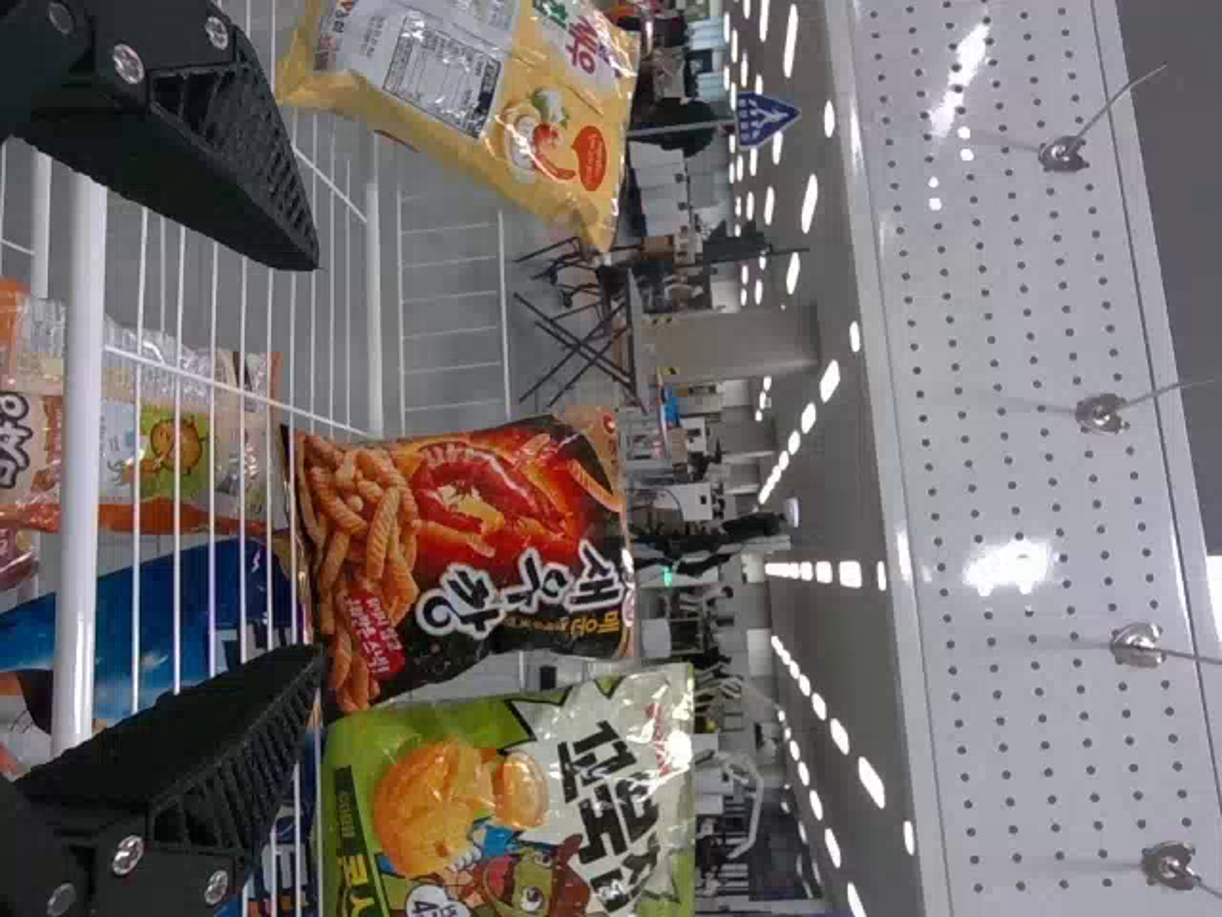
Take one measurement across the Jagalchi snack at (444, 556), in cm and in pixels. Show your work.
Actual size ≈ 18.1 cm
Opposite edges: (312, 571), (622, 538)
Size in pixels = √((622 - 312)² + (571 - 538)²) = 312 px
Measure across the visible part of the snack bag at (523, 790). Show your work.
Actual size ≈ 21.9 cm
Opposite edges: (323, 790), (690, 790)
Size in pixels = 690 - 323 = 367 px
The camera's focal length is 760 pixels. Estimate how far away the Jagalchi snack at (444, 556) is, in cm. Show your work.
Distance = focal length × actual size / size in pixels = 760 × 18.1 / 312 = 44.1 cm
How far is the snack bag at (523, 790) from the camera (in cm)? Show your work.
Distance = focal length × actual size / size in pixels = 760 × 21.9 / 367 = 45.4 cm
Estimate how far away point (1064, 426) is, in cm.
47.8
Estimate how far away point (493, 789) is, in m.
0.43
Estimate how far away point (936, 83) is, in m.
0.52
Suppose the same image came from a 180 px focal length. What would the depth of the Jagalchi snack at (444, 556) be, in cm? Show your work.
Distance = focal length × actual size / size in pixels = 180 × 18.1 / 312 = 10.4 cm
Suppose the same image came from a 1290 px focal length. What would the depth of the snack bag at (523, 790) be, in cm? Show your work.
Distance = focal length × actual size / size in pixels = 1290 × 21.9 / 367 = 77.0 cm
